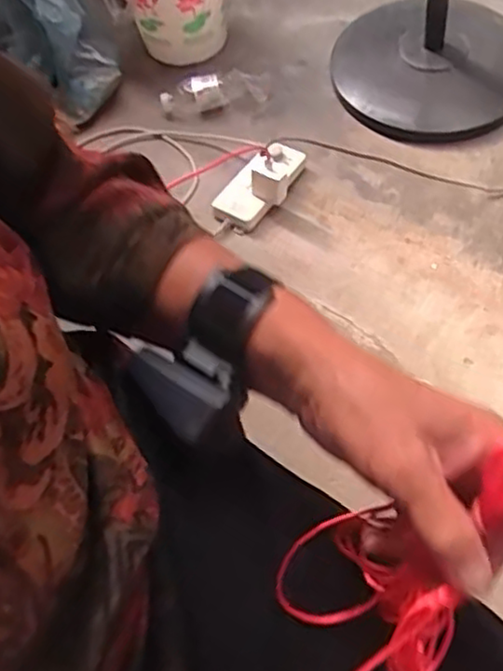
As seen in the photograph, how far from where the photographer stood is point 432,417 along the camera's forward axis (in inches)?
11.77

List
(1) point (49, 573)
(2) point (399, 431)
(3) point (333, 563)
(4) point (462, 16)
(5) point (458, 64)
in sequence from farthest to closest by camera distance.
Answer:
(4) point (462, 16), (5) point (458, 64), (3) point (333, 563), (2) point (399, 431), (1) point (49, 573)

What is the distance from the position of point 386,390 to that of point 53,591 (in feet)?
0.50

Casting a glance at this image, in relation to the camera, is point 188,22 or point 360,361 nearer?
point 360,361

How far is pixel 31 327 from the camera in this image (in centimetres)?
27.9

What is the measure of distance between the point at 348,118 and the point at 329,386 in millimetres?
1067

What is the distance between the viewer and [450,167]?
46.63 inches

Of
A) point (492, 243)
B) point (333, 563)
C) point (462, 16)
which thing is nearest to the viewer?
point (333, 563)

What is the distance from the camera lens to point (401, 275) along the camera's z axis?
103.6cm

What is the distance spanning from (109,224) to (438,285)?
0.74 m

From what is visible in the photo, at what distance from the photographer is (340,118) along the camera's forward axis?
1.29m

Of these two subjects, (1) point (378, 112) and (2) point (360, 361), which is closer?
(2) point (360, 361)

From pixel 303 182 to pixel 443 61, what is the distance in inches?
14.40

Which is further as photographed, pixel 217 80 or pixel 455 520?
pixel 217 80

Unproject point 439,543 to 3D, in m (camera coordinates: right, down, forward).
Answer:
(0.076, 0.084, 0.278)

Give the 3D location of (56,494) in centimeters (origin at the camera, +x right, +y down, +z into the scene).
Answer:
(-7.4, 6.0, 27.3)

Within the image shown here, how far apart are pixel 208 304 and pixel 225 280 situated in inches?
0.60

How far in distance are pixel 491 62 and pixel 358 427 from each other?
1316 millimetres

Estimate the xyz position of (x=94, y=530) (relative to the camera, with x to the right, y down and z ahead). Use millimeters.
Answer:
(-63, 79, 289)

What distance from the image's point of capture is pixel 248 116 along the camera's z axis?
49.26 inches

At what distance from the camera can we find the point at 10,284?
0.921ft

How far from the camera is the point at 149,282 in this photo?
362 mm

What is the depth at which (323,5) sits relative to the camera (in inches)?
59.41
